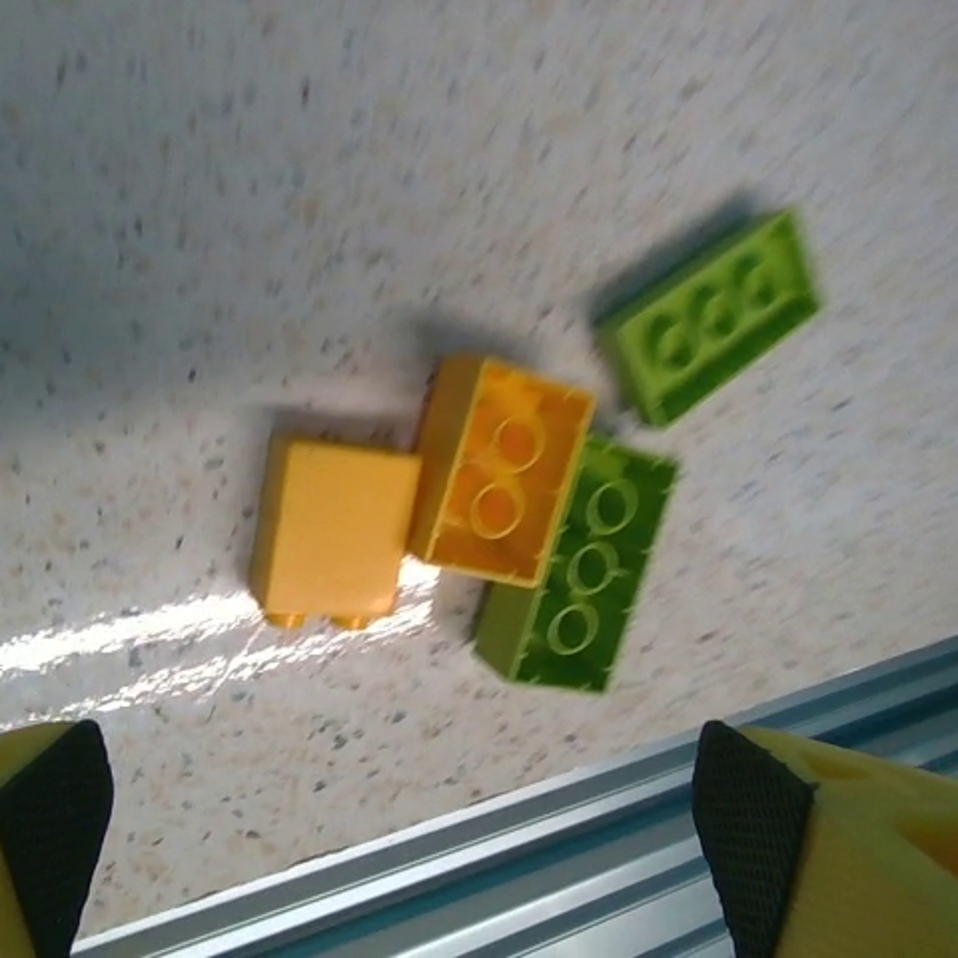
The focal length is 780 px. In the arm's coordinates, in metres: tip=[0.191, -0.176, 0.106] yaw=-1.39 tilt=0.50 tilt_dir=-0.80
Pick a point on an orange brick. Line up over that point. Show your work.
Orange brick: pixel (336, 531)
Where the gripper would land: (232, 553)
Offset right in the picture: about 0.020 m
Offset up in the picture: about 0.007 m
Picture right, in the arm's axes = (cos(yaw), sin(yaw)) = (cos(-1.39), sin(-1.39)) = (0.180, -0.984)
Picture up, in the arm's axes = (-sin(yaw), cos(yaw)) = (0.984, 0.180)
Move = offset right * picture right + offset up * picture up = 0.020 * (0.180, -0.984) + 0.007 * (0.984, 0.180) = (0.010, -0.018) m
New position = tip + move = (0.191, -0.176) + (0.010, -0.018) = (0.201, -0.194) m
Length of the move = sqrt(0.010^2 + (-0.018)^2) = 0.021 m
Already lined up (within 0.02 m)? 0.021 >= 0.02, so no
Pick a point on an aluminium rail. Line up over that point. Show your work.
Aluminium rail: pixel (589, 839)
Where the gripper would land: (232, 553)
Offset right in the picture: about 0.112 m
Offset up in the picture: about -0.113 m
Picture right, in the arm's axes = (cos(yaw), sin(yaw)) = (cos(-1.39), sin(-1.39)) = (0.180, -0.984)
Picture up, in the arm's axes = (-sin(yaw), cos(yaw)) = (0.984, 0.180)
Move = offset right * picture right + offset up * picture up = 0.112 * (0.180, -0.984) + (-0.113) * (0.984, 0.180) = (-0.091, -0.131) m
New position = tip + move = (0.191, -0.176) + (-0.091, -0.131) = (0.100, -0.307) m
Length of the move = sqrt((-0.091)^2 + (-0.131)^2) = 0.160 m
Already lined up (within 0.02 m)? 0.160 >= 0.02, so no
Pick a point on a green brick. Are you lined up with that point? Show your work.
Green brick: pixel (577, 563)
Where the gripper would land: (232, 553)
Offset right in the picture: about 0.081 m
Offset up in the picture: about -0.008 m
Picture right, in the arm's axes = (cos(yaw), sin(yaw)) = (cos(-1.39), sin(-1.39)) = (0.180, -0.984)
Picture up, in the arm's axes = (-sin(yaw), cos(yaw)) = (0.984, 0.180)
Move = offset right * picture right + offset up * picture up = 0.081 * (0.180, -0.984) + (-0.008) * (0.984, 0.180) = (0.007, -0.081) m
New position = tip + move = (0.191, -0.176) + (0.007, -0.081) = (0.198, -0.257) m
Length of the move = sqrt(0.007^2 + (-0.081)^2) = 0.081 m
Lined up (within 0.02 m)? 0.081 >= 0.02, so no
